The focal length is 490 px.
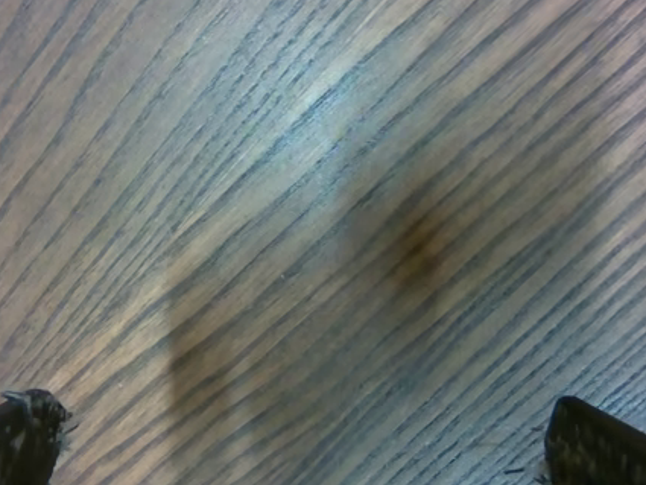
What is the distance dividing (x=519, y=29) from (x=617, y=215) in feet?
0.18

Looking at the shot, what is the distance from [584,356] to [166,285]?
120 millimetres

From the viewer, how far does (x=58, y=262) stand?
0.15 meters

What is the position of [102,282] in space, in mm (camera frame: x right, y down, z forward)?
(-68, 12, 149)

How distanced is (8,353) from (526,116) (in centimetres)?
17.2

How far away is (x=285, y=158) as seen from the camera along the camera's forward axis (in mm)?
138

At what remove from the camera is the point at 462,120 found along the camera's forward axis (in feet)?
0.43

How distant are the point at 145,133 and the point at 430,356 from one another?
104 millimetres

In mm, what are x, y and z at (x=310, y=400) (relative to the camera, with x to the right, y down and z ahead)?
(-4, 46, 145)

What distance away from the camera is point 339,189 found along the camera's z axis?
0.451 ft

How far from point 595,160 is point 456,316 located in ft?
0.18

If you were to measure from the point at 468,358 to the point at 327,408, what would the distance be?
1.70 inches

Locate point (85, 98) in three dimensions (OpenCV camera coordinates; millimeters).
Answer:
(-70, -43, 143)

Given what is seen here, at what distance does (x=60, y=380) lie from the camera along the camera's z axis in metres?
0.15

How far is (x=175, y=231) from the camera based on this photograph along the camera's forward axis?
0.14m

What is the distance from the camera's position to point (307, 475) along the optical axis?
0.15 m

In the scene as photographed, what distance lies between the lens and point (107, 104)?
0.14m

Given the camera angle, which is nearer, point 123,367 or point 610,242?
point 610,242

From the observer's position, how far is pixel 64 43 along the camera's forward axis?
0.14 metres
